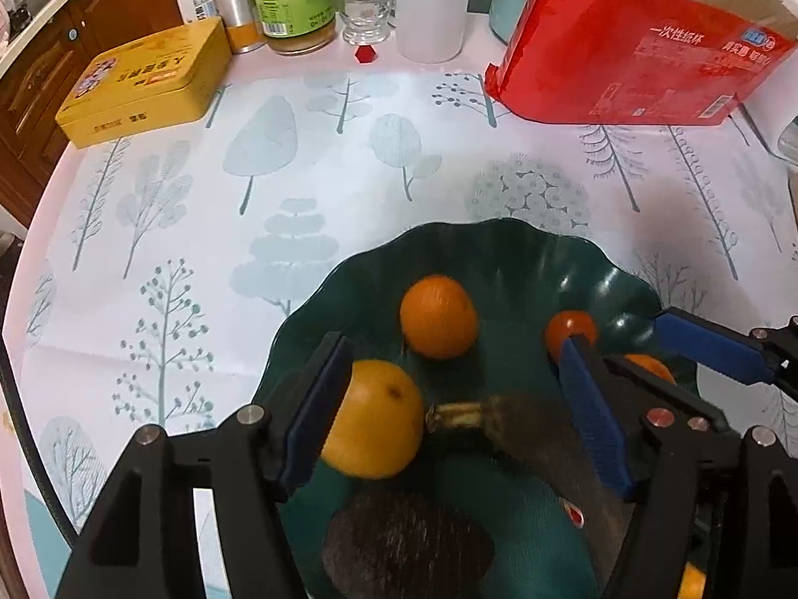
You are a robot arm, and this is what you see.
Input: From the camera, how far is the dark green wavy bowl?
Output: Around 207 mm
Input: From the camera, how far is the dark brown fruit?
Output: Around 103 mm
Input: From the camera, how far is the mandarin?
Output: Around 168 mm
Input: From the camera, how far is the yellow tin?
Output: Around 215 mm
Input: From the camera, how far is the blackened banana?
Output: Around 152 mm
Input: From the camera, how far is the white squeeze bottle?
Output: Around 260 mm
